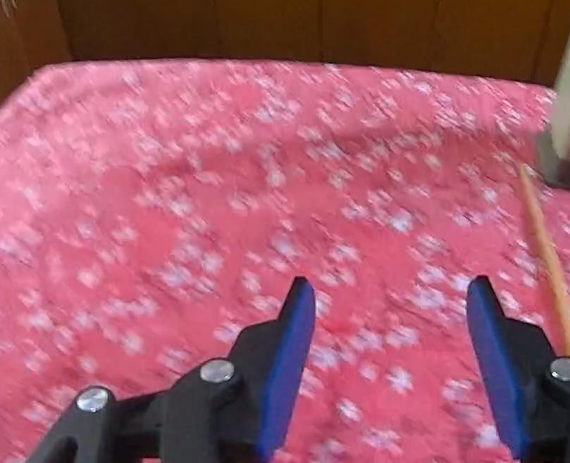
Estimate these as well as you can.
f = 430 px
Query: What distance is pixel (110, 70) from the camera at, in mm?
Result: About 387 millimetres from the camera.
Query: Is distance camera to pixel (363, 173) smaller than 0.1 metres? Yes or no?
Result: No
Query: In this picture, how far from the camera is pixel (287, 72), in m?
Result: 0.351 metres or so.
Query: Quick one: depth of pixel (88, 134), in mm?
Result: Somewhere near 319 millimetres.
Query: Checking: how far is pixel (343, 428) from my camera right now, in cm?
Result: 16.6 centimetres.
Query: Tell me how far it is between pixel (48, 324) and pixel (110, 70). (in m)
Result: Close to 0.273 metres.
